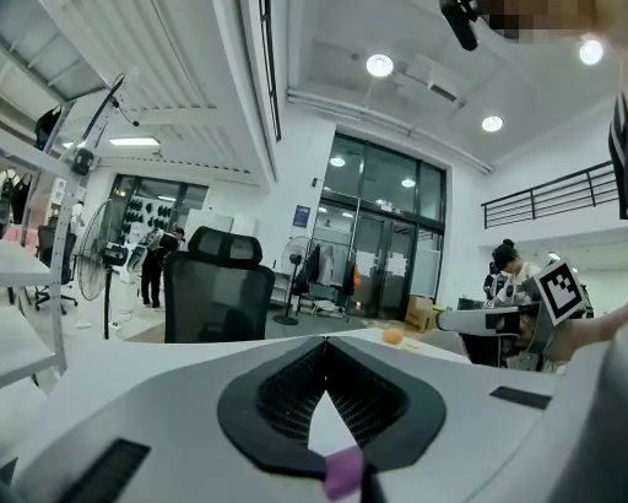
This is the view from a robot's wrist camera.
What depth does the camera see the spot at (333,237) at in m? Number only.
4.27
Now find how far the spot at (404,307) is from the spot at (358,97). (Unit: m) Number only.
5.52
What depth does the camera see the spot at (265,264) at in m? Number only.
3.87
